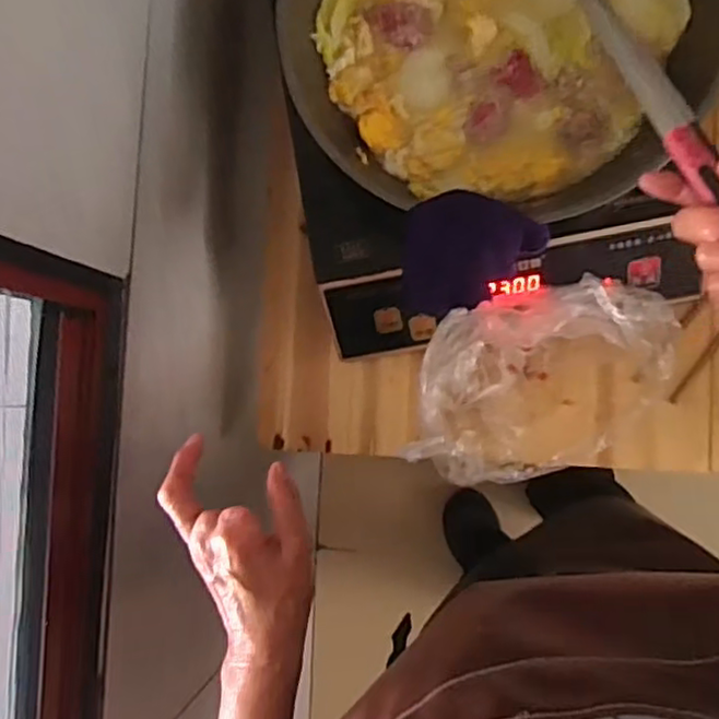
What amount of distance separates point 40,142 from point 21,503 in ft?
0.72

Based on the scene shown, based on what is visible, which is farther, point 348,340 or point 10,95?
point 348,340

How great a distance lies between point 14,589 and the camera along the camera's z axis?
0.44m

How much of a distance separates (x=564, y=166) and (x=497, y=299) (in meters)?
0.12

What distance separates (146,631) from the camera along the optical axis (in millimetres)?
701

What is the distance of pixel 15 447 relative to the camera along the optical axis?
17.59 inches

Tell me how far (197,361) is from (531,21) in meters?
0.40

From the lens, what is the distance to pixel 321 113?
1.878ft

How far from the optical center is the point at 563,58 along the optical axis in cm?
57.0

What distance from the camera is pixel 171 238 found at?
0.59 meters

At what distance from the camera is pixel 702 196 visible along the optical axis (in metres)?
0.41

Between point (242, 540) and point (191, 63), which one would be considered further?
point (191, 63)

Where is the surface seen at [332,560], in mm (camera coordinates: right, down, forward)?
(-47, 354, 1270)

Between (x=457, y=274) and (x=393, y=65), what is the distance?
0.19m

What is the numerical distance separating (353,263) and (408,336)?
89mm

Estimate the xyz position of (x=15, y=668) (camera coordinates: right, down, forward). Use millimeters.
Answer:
(-208, 187, 436)

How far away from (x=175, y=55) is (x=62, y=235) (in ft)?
0.72

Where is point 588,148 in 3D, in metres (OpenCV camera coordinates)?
(0.179, -0.165, 0.562)

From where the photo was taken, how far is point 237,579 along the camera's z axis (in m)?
0.40

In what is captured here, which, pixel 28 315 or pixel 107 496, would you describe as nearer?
pixel 28 315

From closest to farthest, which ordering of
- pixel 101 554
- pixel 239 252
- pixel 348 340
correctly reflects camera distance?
1. pixel 101 554
2. pixel 348 340
3. pixel 239 252

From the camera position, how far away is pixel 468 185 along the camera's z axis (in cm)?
58.0

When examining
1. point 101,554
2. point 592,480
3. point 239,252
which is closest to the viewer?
point 101,554
